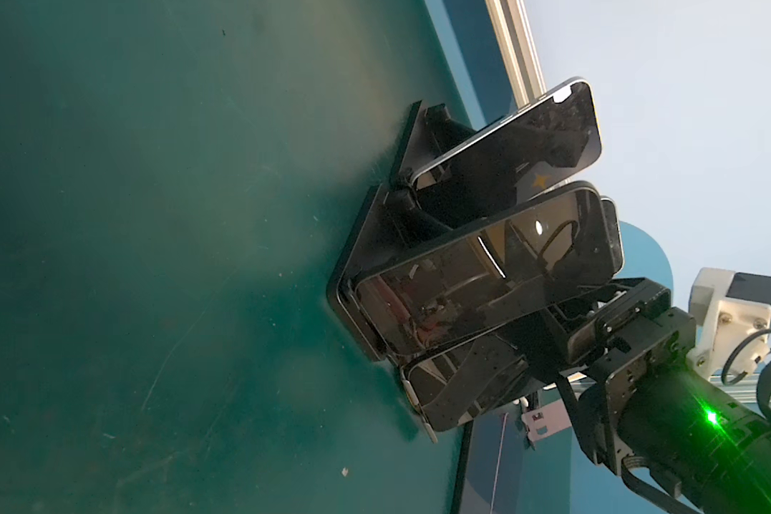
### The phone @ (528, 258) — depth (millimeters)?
The phone @ (528, 258) sits about 268 mm away.

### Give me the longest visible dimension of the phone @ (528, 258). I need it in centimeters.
Around 15.0 cm, longest side.

